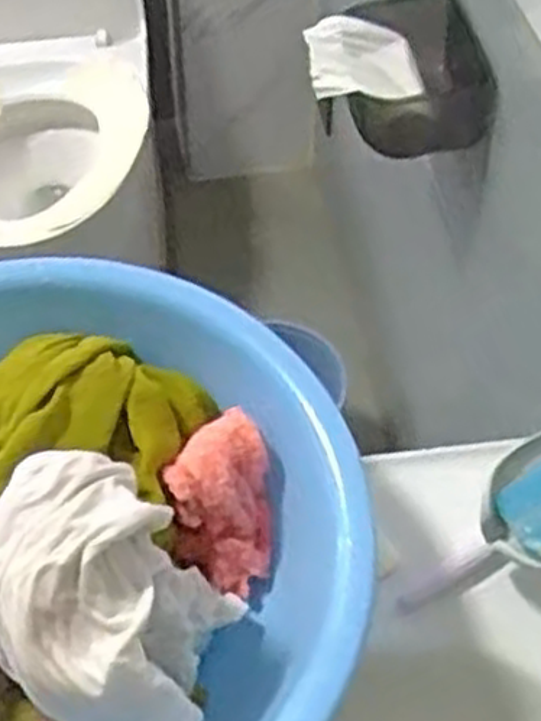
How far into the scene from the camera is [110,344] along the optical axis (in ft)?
1.924

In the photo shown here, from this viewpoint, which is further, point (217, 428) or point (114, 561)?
point (217, 428)

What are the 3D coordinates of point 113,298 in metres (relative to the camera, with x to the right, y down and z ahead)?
(-0.091, -0.036, 0.587)

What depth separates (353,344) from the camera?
5.792 feet

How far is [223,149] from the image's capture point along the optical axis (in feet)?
6.239

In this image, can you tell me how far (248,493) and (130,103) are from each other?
3.066ft

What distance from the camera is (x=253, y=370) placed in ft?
1.902

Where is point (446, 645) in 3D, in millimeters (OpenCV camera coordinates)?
(98, 159, 595)

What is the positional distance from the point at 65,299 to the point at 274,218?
1217 millimetres

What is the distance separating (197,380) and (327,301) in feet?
3.929

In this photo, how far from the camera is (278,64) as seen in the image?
67.16 inches

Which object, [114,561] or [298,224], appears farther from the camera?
[298,224]

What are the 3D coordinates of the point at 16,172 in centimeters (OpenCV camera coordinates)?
(-36.9, -27.3, 144.6)

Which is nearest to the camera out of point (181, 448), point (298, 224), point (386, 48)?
point (181, 448)

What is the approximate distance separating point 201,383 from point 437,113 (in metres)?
0.405

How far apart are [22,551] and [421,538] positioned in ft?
0.826

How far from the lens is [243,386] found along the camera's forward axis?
586 mm

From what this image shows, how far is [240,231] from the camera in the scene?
5.931 feet

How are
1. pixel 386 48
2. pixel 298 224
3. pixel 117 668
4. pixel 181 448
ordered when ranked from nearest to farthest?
pixel 117 668 < pixel 181 448 < pixel 386 48 < pixel 298 224

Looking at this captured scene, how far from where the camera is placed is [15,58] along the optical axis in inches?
55.67

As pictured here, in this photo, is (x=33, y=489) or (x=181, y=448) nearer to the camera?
(x=33, y=489)

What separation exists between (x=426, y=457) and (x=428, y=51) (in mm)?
514

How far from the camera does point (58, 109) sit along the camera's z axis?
1.428m
